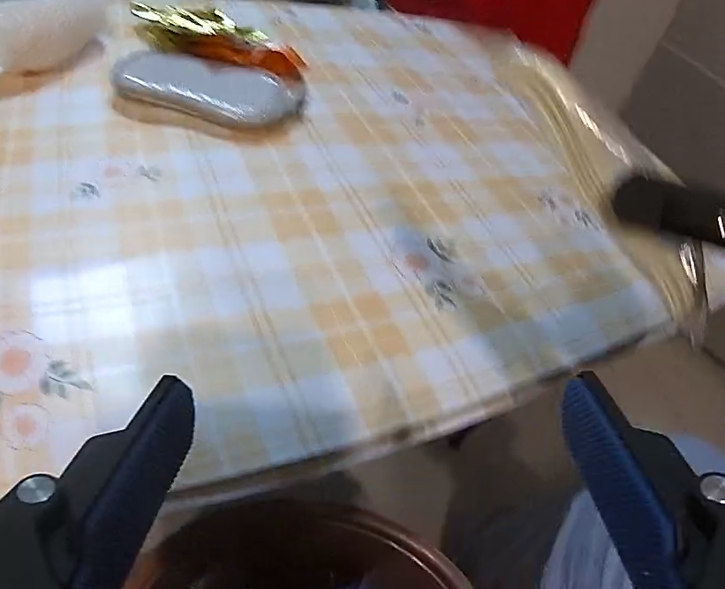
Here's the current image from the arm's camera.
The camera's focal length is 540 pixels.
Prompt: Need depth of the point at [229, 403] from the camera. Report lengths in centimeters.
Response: 27.0 centimeters

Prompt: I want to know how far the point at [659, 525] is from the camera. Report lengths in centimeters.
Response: 7.3 centimeters

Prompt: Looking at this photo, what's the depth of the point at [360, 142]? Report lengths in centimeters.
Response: 46.6 centimeters

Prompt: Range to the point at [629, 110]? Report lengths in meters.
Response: 1.075 meters

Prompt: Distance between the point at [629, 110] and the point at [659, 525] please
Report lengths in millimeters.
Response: 1231 millimeters

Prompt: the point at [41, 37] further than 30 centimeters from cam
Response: yep

